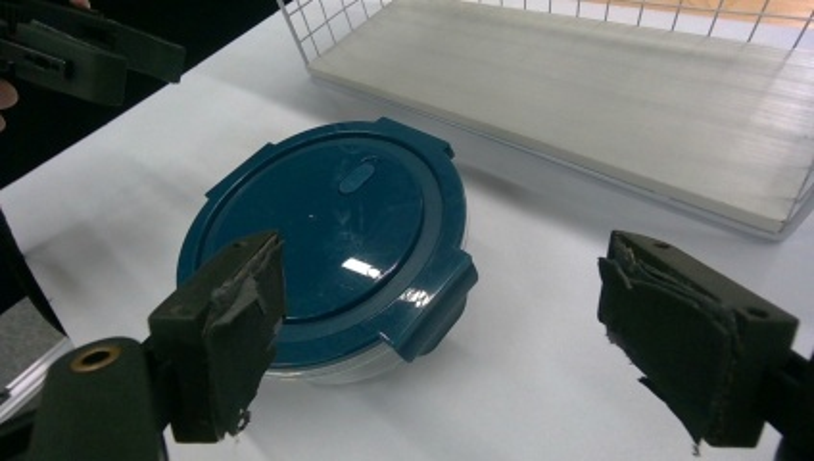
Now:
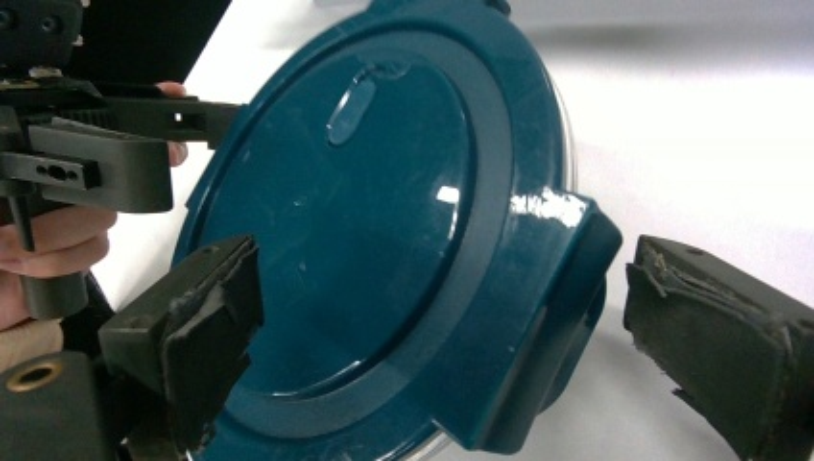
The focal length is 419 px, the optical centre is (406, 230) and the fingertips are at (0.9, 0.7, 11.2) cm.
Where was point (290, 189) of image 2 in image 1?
[304, 207]
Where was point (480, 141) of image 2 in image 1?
[426, 216]
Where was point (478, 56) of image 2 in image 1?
[433, 173]
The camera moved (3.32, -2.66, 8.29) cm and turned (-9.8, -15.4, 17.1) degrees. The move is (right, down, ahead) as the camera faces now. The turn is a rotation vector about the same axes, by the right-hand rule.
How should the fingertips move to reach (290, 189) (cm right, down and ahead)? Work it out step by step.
Match in image 1: (304, 207)
Lens distortion: small
Corrected for the turn = (304, 207) rotated by (9.8, 15.4, -17.1) degrees = (404, 151)
Shift in x = 404 - 290 = 114 px
Pixels from centre = 404 - 406 = -2 px
Depth = (focal length * move right - pixels from centre * move ahead) / shift = (419 * 3.32 - (-2) * 8.29) / 114 = (1391.08 - (-16.58)) / 114 = 1407.66 / 114 = 12.3 cm
Right of the camera = (x - centre x) * depth / focal length = (290 - 406) * 12.3 / 419 = -3.4 cm
Down from the camera = (y - centre y) * depth / focal length = (189 - 230) * 12.3 / 419 = -1.2 cm
Offset = (right, down, depth) - fingertips = (-3.4, -1.2, 12.3) - (0.9, 0.7, 11.2) = (-4.3, -1.9, 1.1) cm
Between the fingers? no
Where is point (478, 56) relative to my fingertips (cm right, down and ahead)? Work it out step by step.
Match in image 1: (433, 173)
Lens distortion: small
Corrected for the turn = (433, 173) rotated by (9.8, 15.4, -17.1) degrees = (522, 69)
Shift in x = 522 - 478 = 44 px
Pixels from centre = 522 - 406 = 116 px
Depth = (focal length * move right - pixels from centre * move ahead) / shift = (419 * 3.32 - 116 * 8.29) / 44 = (1391.08 - 961.64) / 44 = 429.44 / 44 = 9.8 cm
Right of the camera = (x - centre x) * depth / focal length = (478 - 406) * 9.8 / 419 = 1.7 cm
Down from the camera = (y - centre y) * depth / focal length = (56 - 230) * 9.8 / 419 = -4.1 cm
Offset = (right, down, depth) - fingertips = (1.7, -4.1, 9.8) - (0.9, 0.7, 11.2) = (0.8, -4.8, -1.4) cm
Between the fingers? no
